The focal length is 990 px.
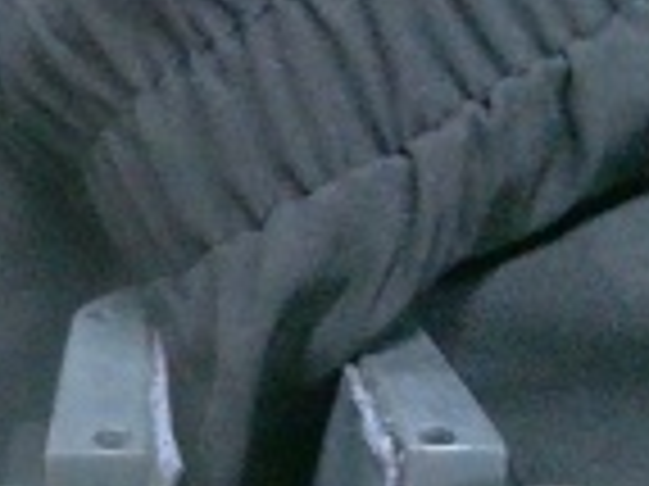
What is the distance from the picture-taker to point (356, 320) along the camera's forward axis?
0.304 ft

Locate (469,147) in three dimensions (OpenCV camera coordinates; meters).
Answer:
(0.013, -0.009, 0.099)

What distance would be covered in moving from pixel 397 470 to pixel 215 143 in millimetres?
35

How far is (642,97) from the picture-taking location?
4.29 inches

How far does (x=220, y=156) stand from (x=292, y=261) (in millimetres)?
12

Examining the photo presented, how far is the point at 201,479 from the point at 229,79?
1.46 inches

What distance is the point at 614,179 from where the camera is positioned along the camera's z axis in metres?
0.119

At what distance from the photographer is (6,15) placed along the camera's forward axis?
93 millimetres

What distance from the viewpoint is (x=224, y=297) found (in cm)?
9.1

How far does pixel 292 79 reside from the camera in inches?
3.66

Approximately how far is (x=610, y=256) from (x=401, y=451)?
51mm

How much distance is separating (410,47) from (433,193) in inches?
0.54

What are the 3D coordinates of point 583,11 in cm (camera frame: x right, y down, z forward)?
(2.5, -2.3, 10.6)

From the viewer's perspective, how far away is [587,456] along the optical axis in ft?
0.351

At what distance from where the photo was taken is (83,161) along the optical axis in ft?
0.313

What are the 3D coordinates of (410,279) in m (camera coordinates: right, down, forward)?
(0.008, 0.004, 0.096)

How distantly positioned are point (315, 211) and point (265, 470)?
25mm

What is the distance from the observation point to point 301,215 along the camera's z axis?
9.2cm
